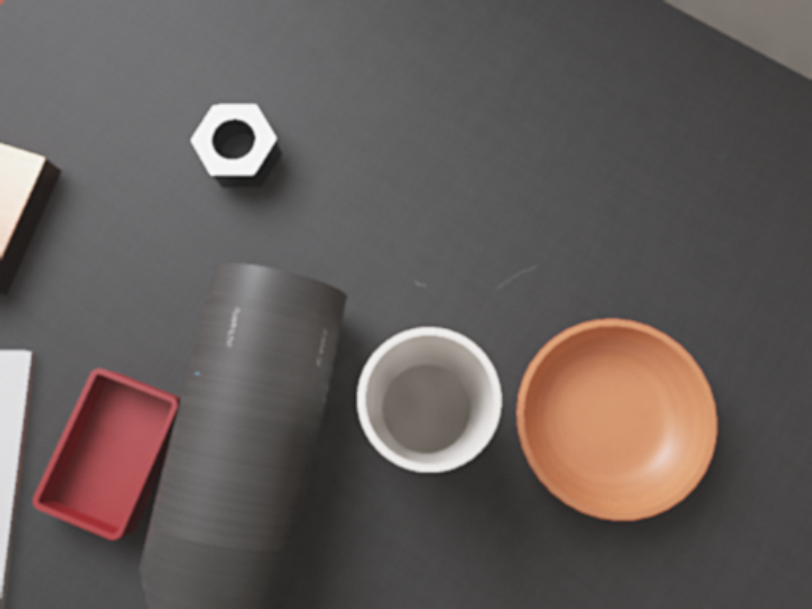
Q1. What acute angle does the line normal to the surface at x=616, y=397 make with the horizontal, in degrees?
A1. 90

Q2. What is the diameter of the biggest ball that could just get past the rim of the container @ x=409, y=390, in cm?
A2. 5

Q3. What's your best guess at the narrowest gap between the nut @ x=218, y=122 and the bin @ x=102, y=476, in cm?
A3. 11

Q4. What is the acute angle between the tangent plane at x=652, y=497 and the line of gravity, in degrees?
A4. 38

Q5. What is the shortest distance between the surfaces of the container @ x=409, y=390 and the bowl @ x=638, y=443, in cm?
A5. 2

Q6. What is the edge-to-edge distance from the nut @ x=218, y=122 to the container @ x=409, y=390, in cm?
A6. 12

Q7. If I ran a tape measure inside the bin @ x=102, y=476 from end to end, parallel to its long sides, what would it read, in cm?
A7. 7

